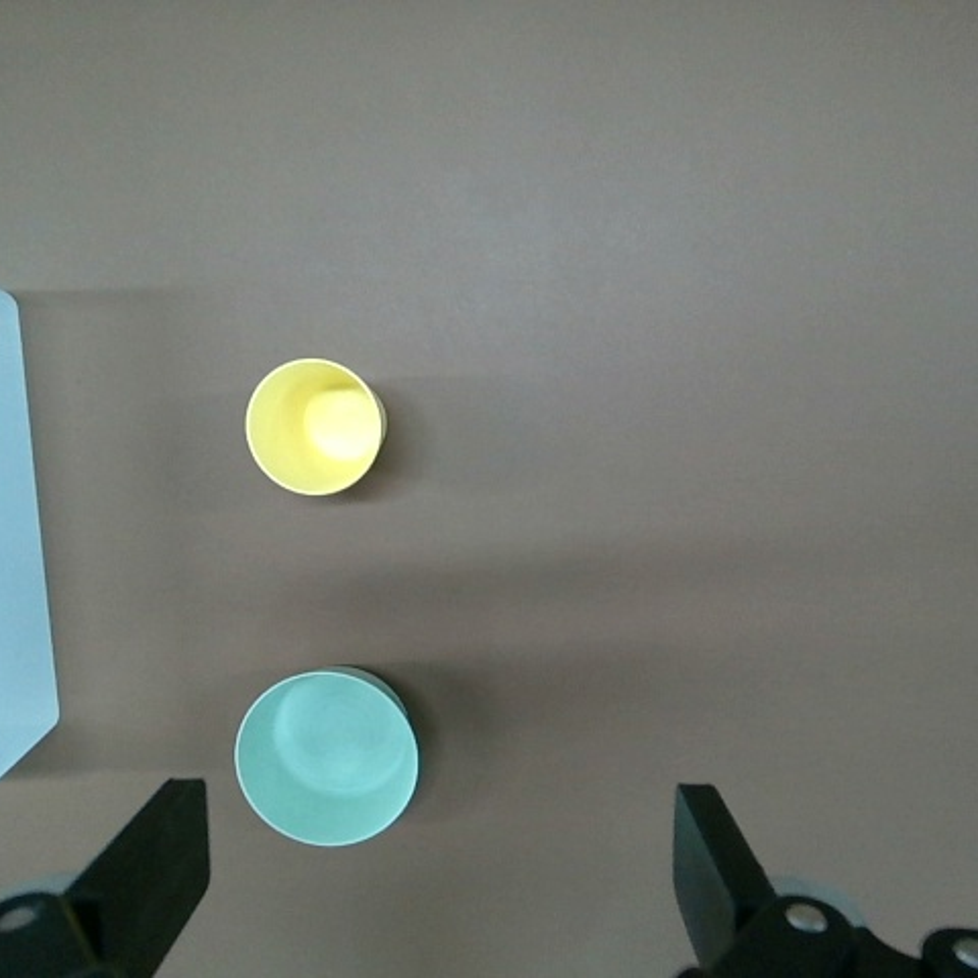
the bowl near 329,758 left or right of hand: left
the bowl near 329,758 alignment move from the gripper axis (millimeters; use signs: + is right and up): -103, -147
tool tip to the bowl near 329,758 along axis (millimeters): 358
